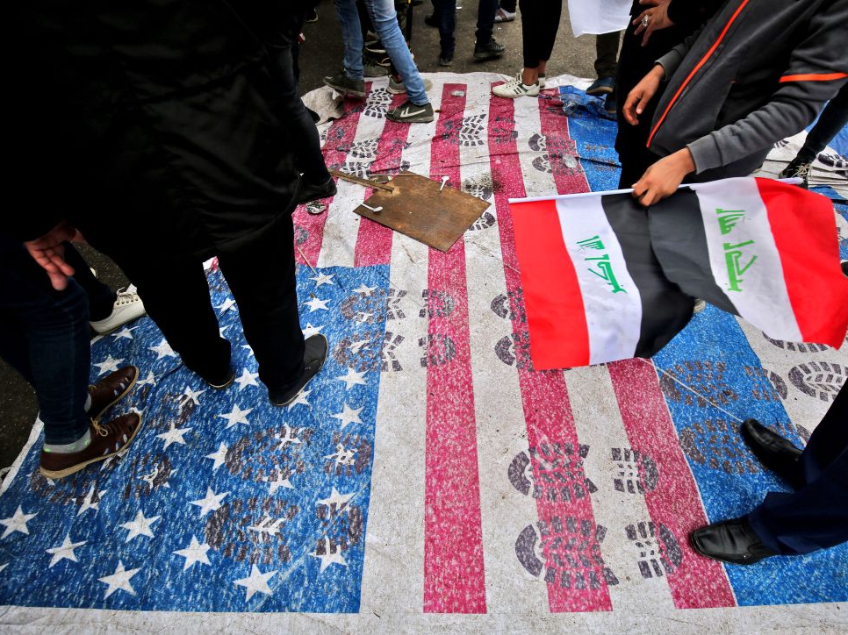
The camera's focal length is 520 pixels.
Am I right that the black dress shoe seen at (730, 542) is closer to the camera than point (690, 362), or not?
Yes
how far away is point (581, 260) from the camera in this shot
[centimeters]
Point (581, 260) sits about 114 cm away.
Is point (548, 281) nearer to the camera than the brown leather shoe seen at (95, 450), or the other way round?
Looks like point (548, 281).
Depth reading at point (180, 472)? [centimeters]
Looks like 134 cm.
